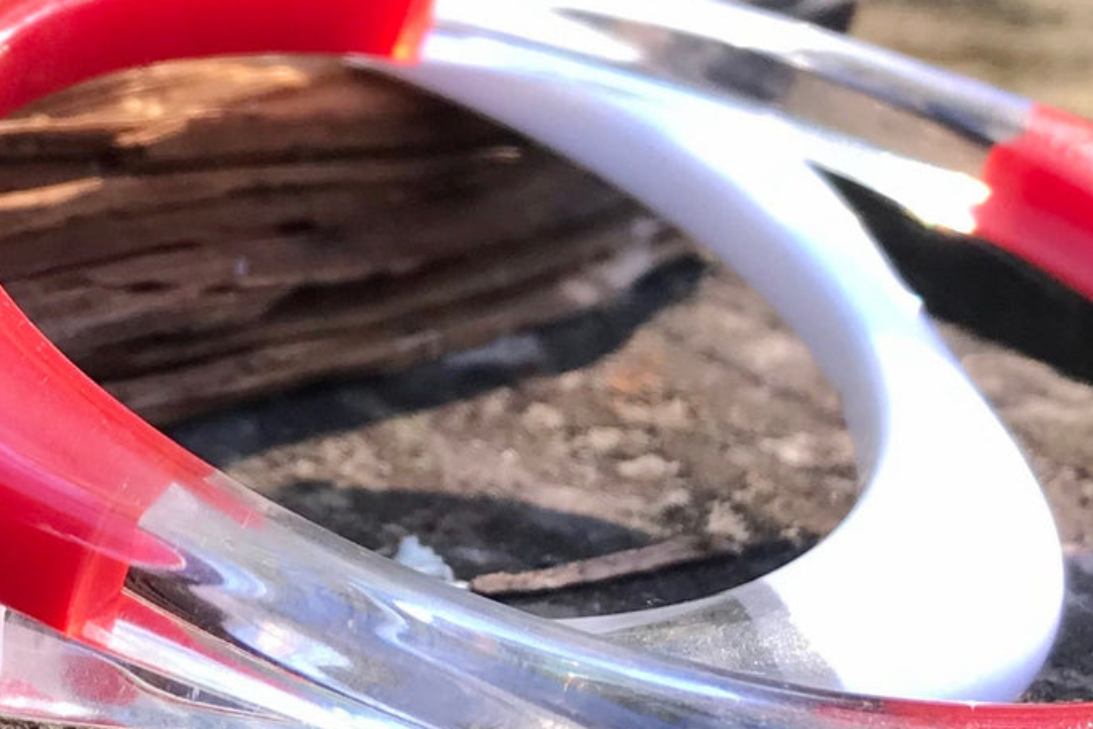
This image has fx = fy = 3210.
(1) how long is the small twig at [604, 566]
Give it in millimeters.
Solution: About 14 millimetres, I think.
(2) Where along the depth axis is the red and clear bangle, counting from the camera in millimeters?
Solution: It's 127 millimetres away.
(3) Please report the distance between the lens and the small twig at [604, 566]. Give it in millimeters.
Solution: Roughly 162 millimetres from the viewpoint.
